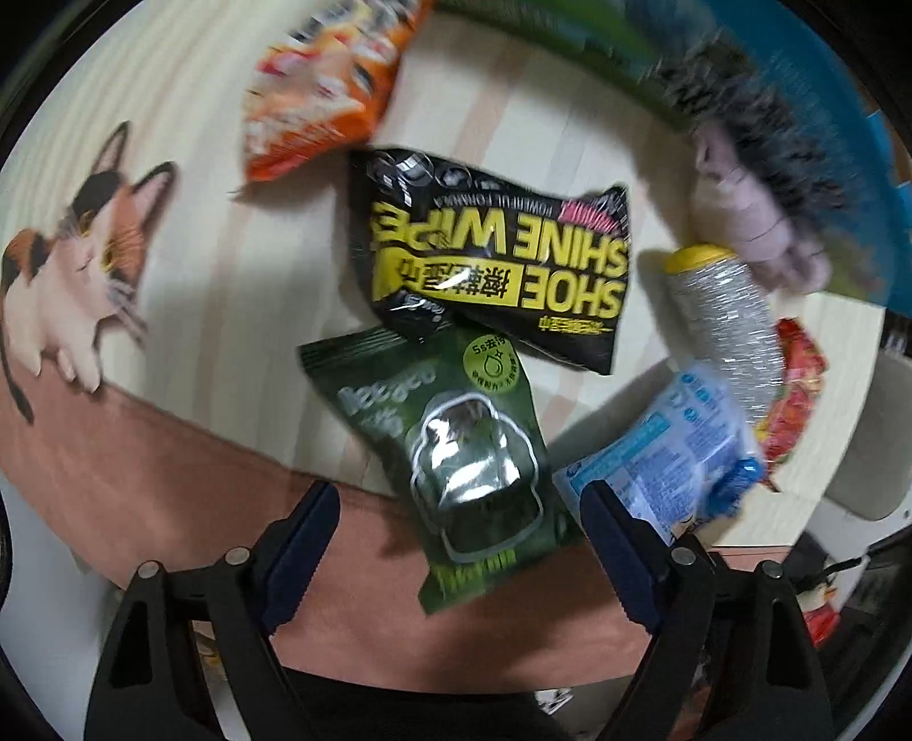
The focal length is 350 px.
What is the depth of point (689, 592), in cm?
5.5
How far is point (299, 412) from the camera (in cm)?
14.4
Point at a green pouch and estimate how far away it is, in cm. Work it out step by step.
Location: (444, 407)
Edges: (386, 473), (532, 400)
Apparent span = sqrt((532 - 386)^2 + (473 - 400)^2) = 163 px
Real span: about 6.3 cm
Depth = focal length * real span / apparent span = 350 * 6.3 / 163 = 13.5 cm
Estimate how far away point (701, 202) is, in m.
0.107
